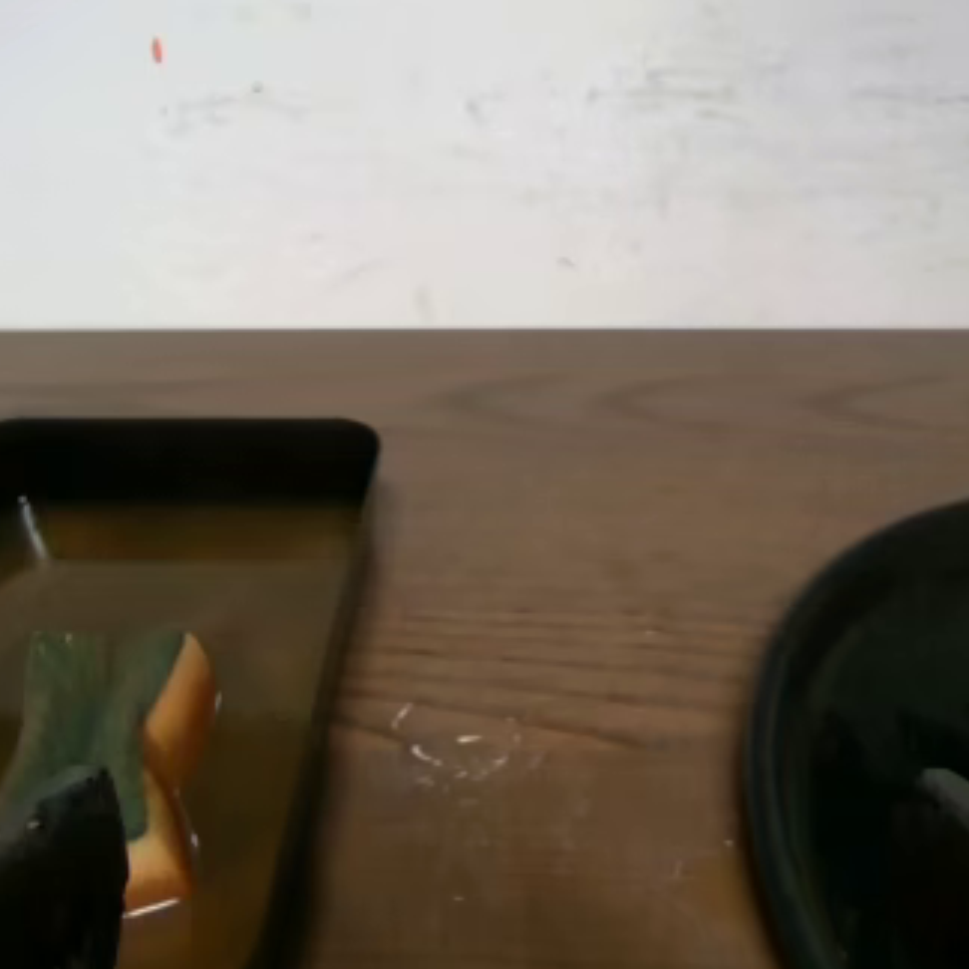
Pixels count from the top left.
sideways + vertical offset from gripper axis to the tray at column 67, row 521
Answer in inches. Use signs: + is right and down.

(-7.7, 5.2)

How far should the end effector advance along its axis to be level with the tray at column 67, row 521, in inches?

11.9

